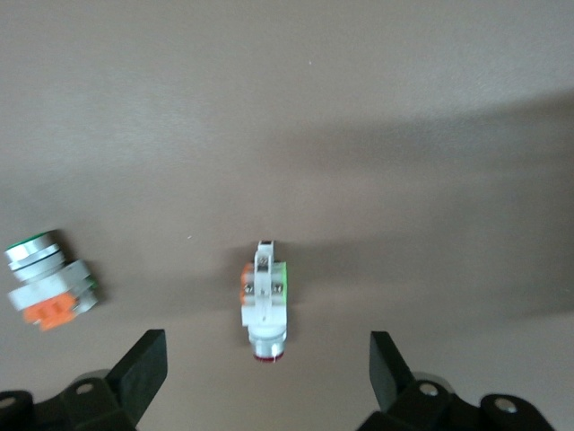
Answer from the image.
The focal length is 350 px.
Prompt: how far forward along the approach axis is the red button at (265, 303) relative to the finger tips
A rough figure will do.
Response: about 6 cm

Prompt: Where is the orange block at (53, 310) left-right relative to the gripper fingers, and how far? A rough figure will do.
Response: 15 cm left

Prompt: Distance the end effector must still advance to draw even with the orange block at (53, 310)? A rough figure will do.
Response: about 7 cm

